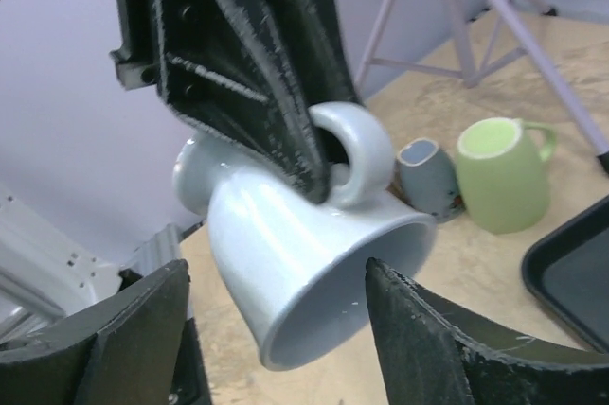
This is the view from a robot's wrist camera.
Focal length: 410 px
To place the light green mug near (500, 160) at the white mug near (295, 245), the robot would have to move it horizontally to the left in the image.
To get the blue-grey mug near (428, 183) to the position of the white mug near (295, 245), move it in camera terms 16 centimetres left, 5 centimetres down and 32 centimetres back.
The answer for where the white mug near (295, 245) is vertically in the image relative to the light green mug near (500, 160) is down.
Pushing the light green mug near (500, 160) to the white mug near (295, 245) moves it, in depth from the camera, closer
